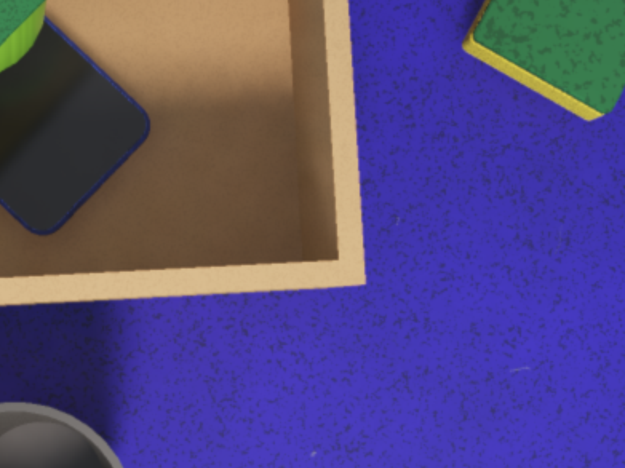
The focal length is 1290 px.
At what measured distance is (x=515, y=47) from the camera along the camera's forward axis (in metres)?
0.560

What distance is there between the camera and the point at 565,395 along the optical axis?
1.908ft

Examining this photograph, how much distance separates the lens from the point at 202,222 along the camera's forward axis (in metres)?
0.564

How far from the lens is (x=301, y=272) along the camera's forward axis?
0.450 meters

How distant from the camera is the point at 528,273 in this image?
0.583 meters
